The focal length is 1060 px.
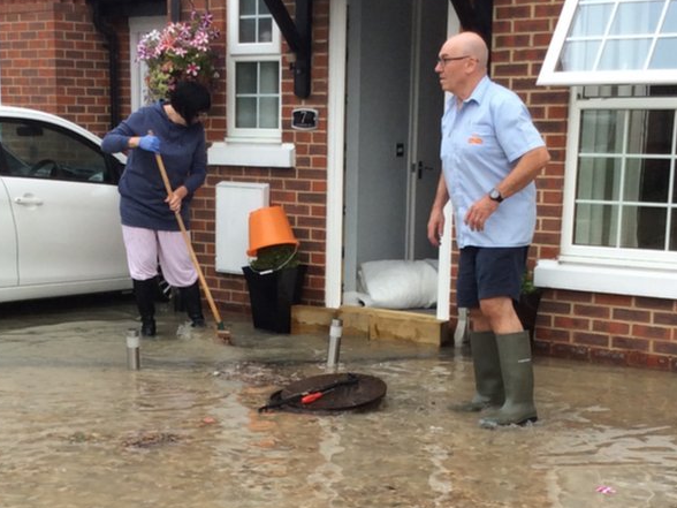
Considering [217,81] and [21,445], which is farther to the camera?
[217,81]

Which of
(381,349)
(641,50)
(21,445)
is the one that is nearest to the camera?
(21,445)

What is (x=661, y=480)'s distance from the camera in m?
4.66

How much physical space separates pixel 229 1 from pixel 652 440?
190 inches

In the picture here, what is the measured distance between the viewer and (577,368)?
6.70 metres

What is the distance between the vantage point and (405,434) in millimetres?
5291

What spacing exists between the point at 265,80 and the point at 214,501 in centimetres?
457

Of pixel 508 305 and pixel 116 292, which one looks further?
pixel 116 292

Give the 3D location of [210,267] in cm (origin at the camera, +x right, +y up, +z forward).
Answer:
(-105, -11, 859)

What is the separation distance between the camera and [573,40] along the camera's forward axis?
6.39 m

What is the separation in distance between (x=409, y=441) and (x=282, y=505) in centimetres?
105

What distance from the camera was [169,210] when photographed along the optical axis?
7643 mm

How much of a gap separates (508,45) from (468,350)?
204cm

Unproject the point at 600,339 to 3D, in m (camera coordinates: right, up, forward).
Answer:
(1.66, -0.54, 6.83)

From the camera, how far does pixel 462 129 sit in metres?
5.27

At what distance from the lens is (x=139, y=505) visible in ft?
14.0

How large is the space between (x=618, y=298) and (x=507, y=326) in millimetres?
1675

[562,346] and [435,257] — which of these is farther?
[435,257]

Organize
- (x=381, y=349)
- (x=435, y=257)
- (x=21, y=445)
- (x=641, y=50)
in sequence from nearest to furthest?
(x=21, y=445), (x=641, y=50), (x=381, y=349), (x=435, y=257)

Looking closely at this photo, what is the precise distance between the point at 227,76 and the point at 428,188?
2030 mm

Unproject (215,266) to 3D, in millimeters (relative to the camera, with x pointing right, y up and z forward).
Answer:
(-986, -102, 8479)

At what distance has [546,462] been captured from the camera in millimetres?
4879

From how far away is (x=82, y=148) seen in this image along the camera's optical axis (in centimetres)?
859
